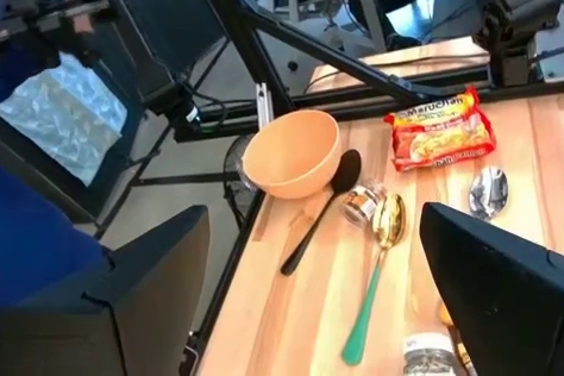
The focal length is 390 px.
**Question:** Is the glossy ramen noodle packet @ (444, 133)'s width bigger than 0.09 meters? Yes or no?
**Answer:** Yes

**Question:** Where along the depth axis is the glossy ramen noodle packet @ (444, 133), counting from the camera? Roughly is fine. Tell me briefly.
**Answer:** Estimated at 0.51 meters.

